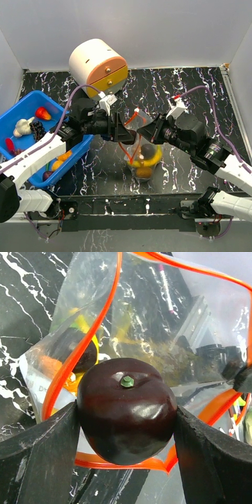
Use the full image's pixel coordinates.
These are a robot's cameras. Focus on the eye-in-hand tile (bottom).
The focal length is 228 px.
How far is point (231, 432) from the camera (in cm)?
73.8
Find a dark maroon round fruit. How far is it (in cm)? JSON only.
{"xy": [126, 407], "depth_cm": 11.7}
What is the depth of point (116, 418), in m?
0.117
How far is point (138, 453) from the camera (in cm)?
12.6
